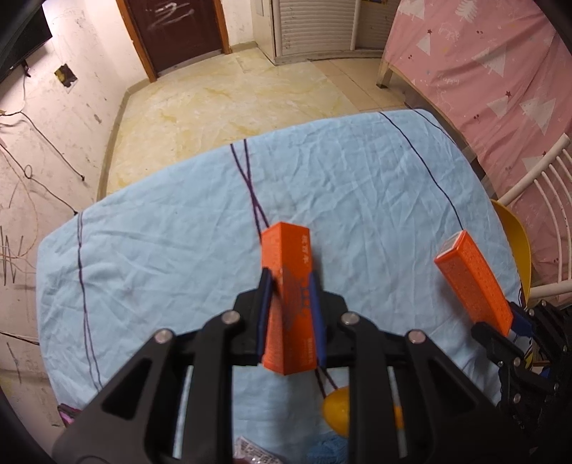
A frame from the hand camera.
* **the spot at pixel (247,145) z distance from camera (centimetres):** 19
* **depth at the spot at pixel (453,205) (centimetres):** 17
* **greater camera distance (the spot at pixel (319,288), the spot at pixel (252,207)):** spot at pixel (252,207)
